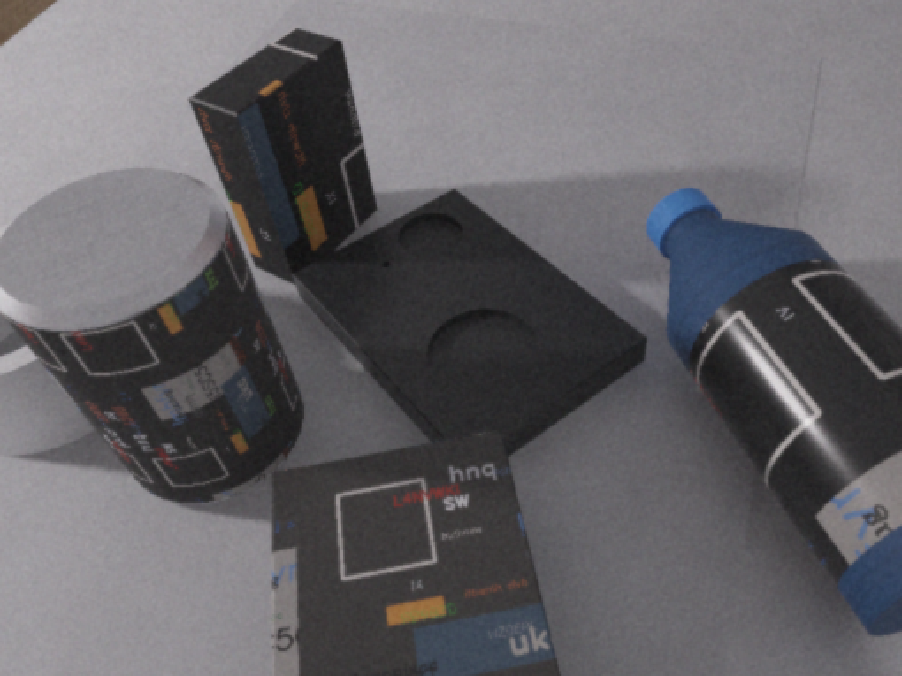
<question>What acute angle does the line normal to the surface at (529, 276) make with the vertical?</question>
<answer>0 deg</answer>
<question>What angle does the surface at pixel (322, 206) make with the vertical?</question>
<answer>0 deg</answer>
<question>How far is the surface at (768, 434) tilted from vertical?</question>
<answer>16 deg</answer>
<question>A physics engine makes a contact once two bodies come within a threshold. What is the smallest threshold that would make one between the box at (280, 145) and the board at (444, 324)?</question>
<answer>0.7 cm</answer>
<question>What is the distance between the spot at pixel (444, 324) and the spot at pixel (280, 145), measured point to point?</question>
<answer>10.5 cm</answer>
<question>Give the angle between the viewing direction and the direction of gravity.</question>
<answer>42 deg</answer>
